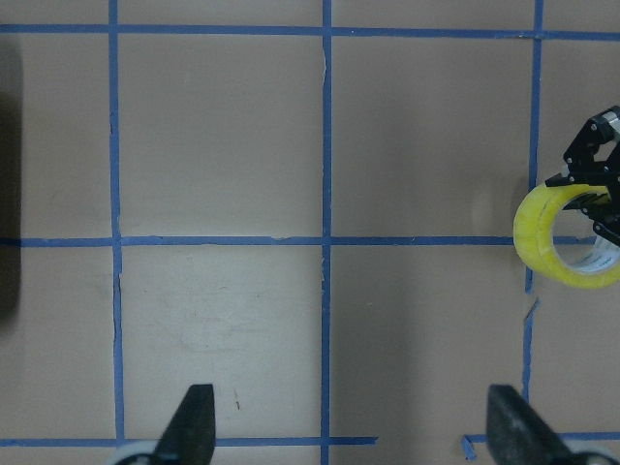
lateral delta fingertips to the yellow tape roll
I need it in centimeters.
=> It's 26.8 cm to the right.
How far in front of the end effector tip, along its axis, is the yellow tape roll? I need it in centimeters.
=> Roughly 28.7 cm.
